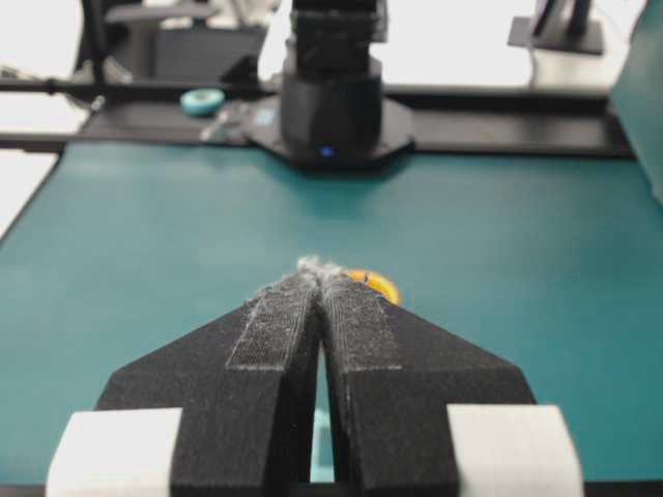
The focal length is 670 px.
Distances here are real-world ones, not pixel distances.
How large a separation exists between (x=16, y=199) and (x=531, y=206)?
0.423 meters

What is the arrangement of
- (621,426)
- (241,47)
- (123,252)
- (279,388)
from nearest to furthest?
1. (279,388)
2. (621,426)
3. (123,252)
4. (241,47)

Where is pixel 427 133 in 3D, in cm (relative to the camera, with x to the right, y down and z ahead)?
(9.2, -11.6, 62.2)

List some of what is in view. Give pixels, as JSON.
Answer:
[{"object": "cup", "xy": [378, 283]}]

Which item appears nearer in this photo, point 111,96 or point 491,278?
point 491,278

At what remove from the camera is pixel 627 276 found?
0.454 meters

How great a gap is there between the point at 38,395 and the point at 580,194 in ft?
1.397

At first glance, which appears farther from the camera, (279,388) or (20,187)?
(20,187)

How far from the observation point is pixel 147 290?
1.453 ft

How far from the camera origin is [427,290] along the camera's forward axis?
0.441 m

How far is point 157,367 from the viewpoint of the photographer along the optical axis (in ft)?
0.311

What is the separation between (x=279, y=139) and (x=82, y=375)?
0.942 feet

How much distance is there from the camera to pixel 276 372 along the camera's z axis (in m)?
0.087

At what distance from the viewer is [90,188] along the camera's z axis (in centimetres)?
55.6

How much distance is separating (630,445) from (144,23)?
980 millimetres

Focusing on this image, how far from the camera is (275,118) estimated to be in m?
0.623

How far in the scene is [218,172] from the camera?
1.900 ft

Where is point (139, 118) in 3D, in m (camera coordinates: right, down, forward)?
(-0.186, -0.138, 0.665)
